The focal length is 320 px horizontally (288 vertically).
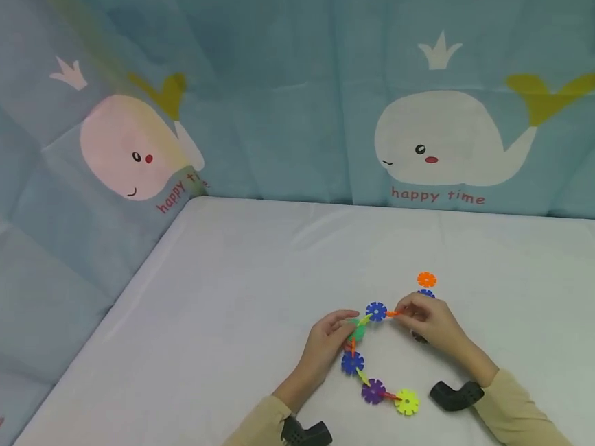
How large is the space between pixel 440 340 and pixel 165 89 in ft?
1.971

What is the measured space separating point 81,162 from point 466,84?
1.998 ft

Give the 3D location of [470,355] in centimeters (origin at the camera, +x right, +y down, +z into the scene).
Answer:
(22.5, 19.3, 39.3)

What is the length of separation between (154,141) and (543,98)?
0.695 metres

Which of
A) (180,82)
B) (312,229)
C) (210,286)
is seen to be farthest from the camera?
(312,229)

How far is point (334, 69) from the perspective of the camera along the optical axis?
45.4cm

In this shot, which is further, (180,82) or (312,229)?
(312,229)

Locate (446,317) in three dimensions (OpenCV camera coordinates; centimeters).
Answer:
(20.8, 14.7, 42.4)

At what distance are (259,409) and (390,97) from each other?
1.663 ft

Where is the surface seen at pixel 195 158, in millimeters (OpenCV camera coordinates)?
(-204, -145, 679)

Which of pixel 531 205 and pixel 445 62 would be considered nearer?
pixel 445 62

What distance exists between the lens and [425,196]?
0.620 metres

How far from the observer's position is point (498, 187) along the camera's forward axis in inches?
21.73

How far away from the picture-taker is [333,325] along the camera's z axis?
0.477 m

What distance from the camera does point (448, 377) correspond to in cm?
41.3

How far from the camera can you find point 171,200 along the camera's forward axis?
0.746 meters

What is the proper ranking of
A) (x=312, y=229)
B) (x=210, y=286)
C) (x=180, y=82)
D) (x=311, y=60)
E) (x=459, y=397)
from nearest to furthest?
(x=459, y=397) → (x=311, y=60) → (x=180, y=82) → (x=210, y=286) → (x=312, y=229)

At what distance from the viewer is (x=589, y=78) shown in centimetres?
36.3

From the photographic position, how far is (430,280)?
1.742 feet

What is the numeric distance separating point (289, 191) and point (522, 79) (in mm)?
471

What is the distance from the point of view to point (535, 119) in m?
0.427

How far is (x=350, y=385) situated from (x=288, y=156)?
1.449 ft

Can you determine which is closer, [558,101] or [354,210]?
[558,101]
